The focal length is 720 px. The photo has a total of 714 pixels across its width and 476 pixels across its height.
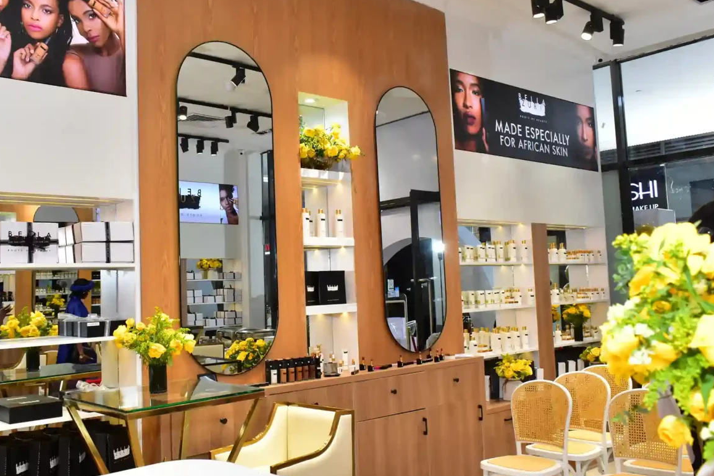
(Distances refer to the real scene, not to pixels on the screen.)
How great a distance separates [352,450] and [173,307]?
4.34 feet

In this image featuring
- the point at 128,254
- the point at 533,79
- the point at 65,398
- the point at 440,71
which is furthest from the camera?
the point at 533,79

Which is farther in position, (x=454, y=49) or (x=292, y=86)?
(x=454, y=49)

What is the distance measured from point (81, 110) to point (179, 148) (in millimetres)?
617

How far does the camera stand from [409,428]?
16.6 ft

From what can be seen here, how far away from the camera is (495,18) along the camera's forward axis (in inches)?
267

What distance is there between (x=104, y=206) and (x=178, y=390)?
52.1 inches

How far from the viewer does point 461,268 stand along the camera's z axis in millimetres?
6505

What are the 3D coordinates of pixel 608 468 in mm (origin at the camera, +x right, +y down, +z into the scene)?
(1823, 1671, 5336)

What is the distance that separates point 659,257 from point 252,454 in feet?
10.8

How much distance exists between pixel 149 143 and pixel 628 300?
346cm

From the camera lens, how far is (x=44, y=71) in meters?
3.80

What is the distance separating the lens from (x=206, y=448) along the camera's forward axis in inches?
159

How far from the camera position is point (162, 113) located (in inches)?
168

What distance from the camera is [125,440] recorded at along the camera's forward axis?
3.78 m

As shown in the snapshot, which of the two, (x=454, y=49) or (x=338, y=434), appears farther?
(x=454, y=49)

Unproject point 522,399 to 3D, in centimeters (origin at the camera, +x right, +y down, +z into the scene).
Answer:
(109, 107, 485)

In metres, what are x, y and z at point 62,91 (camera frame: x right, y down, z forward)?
(-1.59, -0.79, 3.84)

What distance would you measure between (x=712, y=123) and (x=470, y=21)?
2.90 m

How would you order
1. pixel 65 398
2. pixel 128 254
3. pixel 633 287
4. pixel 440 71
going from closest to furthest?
pixel 633 287, pixel 65 398, pixel 128 254, pixel 440 71

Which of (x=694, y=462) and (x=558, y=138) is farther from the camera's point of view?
(x=558, y=138)

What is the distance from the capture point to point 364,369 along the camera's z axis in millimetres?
5050

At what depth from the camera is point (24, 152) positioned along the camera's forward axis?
3.68m
